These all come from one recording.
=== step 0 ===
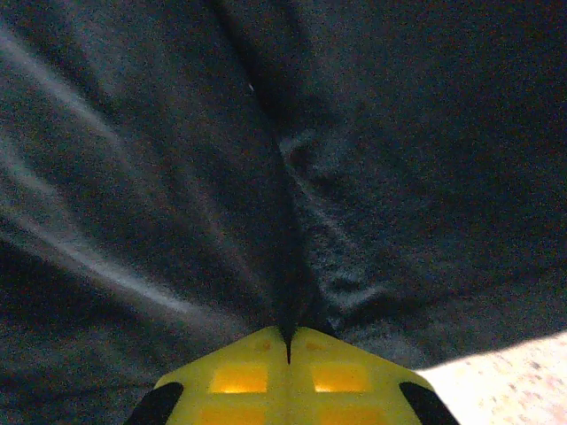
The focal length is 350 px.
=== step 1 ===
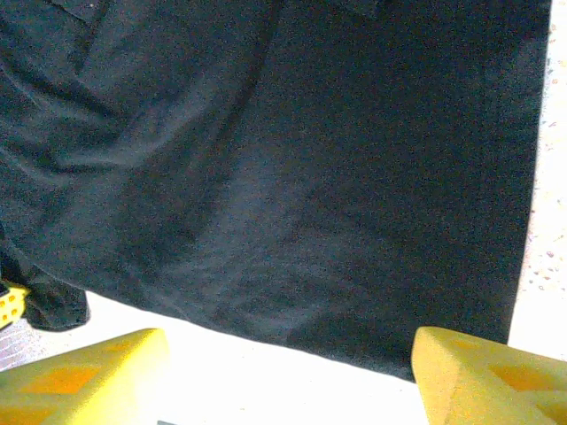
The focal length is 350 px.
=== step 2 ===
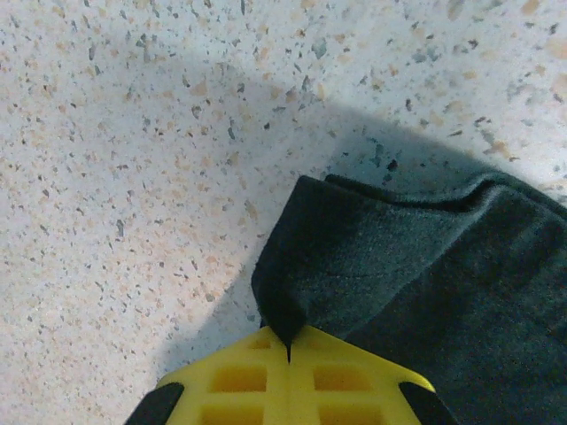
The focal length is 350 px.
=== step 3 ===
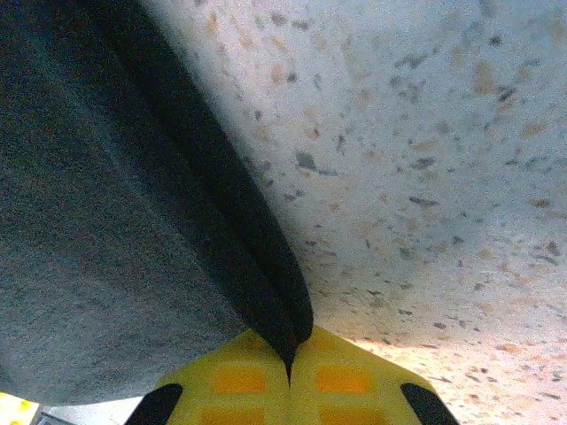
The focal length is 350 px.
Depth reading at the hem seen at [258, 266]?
73 mm

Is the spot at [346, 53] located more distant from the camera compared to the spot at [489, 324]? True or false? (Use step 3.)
false

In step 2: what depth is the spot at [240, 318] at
128 mm

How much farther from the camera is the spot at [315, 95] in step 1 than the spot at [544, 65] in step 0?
100 mm

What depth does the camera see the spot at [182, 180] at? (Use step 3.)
62 mm

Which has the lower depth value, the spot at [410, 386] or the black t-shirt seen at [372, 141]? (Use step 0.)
the spot at [410, 386]

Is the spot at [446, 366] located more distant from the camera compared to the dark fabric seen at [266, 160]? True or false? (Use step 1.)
false

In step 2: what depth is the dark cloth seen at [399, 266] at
88 mm

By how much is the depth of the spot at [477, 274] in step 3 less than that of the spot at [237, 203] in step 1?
175 mm

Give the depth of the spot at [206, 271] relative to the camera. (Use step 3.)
71 mm

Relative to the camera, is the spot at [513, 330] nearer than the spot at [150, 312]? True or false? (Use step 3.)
true

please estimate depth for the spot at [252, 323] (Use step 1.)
251 mm

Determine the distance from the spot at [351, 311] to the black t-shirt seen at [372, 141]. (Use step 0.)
63 mm

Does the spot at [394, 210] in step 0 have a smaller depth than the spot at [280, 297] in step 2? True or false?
false

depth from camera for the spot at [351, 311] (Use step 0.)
130 mm

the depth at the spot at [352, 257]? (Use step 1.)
201 mm

